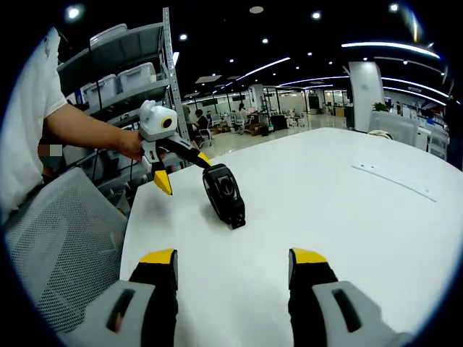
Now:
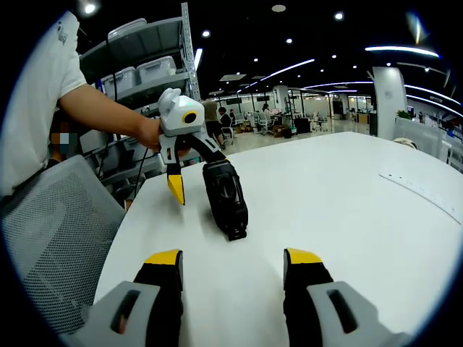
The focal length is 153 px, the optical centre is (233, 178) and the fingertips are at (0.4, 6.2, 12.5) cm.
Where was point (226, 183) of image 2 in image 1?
[227, 183]
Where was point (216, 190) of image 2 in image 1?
[220, 189]
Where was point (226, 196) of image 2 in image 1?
[227, 193]
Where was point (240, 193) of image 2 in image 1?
[237, 190]
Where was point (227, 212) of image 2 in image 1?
[227, 207]
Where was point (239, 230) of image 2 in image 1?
[240, 219]
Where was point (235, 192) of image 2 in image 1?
[234, 190]
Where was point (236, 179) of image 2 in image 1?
[233, 179]
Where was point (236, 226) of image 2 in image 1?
[237, 217]
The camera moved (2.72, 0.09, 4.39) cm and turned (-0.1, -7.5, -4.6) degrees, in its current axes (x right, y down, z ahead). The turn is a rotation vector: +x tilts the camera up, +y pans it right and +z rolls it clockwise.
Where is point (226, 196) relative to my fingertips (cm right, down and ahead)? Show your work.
Same point in image 1: (227, 193)
Lens distortion: small
Corrected for the turn = (227, 193) rotated by (0.1, 7.5, 4.6) degrees = (246, 193)
Parallax in x = 246 − 226 = 20 px
Pixels from centre = 246 − 233 = 13 px
Depth = (focal length × move right − pixels from centre × move ahead) / parallax = (153 × 2.72 − 13 × 4.39) / 20 = (416.16 − 57.07) / 20 = 359.09 / 20 = 18.0 cm
Right of the camera = (x − centre x) × depth / focal length = (226 − 233) × 18.0 / 153 = -0.8 cm
Down from the camera = (y − centre y) × depth / focal length = (196 − 178) × 18.0 / 153 = 2.1 cm
Offset = (right, down, depth) − fingertips = (-0.8, 2.1, 18.0) − (0.4, 6.2, 12.5) = (-1.2, -4.1, 5.5) cm
If I closed now, would that point be between the fingertips? no
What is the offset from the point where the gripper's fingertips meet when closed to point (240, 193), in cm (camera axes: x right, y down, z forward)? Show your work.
Same point in image 1: (237, 190)
Lens distortion: small
Corrected for the turn = (237, 190) rotated by (0.1, 7.5, 4.6) degrees = (256, 191)
Parallax in x = 256 − 240 = 16 px
Pixels from centre = 256 − 233 = 23 px
Depth = (focal length × move right − pixels from centre × move ahead) / parallax = (153 × 2.72 − 23 × 4.39) / 16 = (416.16 − 100.97) / 16 = 315.19 / 16 = 19.7 cm
Right of the camera = (x − centre x) × depth / focal length = (240 − 233) × 19.7 / 153 = 0.9 cm
Down from the camera = (y − centre y) × depth / focal length = (193 − 178) × 19.7 / 153 = 1.9 cm
Offset = (right, down, depth) − fingertips = (0.9, 1.9, 19.7) − (0.4, 6.2, 12.5) = (0.5, -4.3, 7.2) cm
If I closed now, would that point be between the fingertips? no
